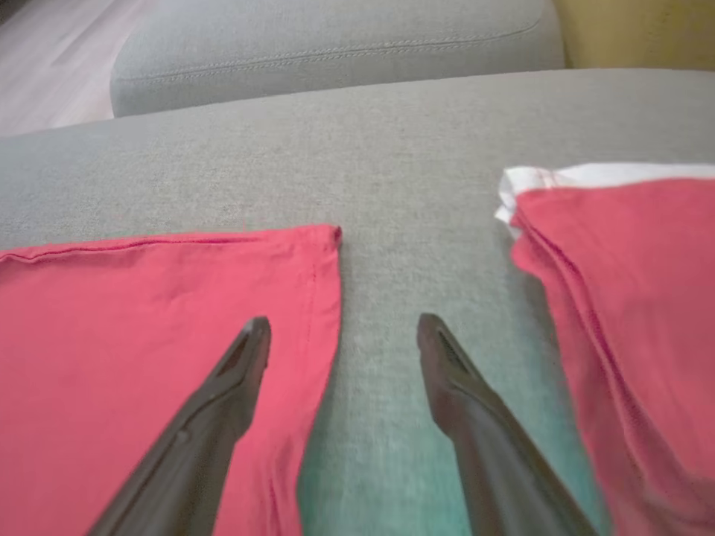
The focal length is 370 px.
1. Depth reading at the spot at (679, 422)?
~3.1 inches.
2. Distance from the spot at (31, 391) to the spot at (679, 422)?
~8.9 inches.
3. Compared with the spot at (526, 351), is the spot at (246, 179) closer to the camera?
No.
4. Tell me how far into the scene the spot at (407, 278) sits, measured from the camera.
~6.4 inches.
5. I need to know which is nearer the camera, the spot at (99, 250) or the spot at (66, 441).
The spot at (66, 441).
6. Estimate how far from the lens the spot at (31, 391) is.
~5.8 inches.
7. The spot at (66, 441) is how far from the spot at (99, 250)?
~3.7 inches.
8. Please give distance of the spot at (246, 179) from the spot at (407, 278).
~4.6 inches.
